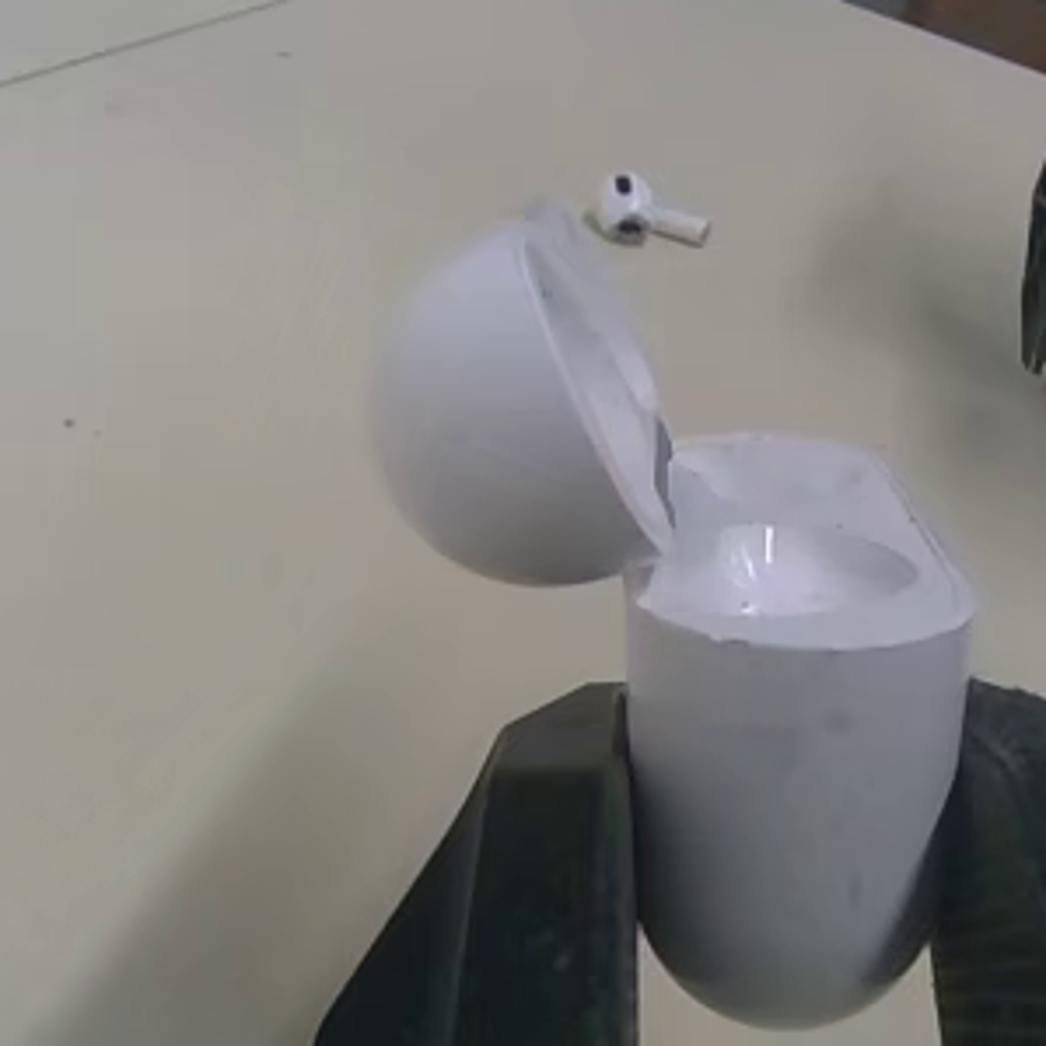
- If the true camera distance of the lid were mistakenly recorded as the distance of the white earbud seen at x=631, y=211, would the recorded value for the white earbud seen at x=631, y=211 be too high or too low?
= too low
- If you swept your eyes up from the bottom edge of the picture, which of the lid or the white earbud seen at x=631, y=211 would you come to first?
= the lid
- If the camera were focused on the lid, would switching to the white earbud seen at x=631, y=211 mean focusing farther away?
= yes
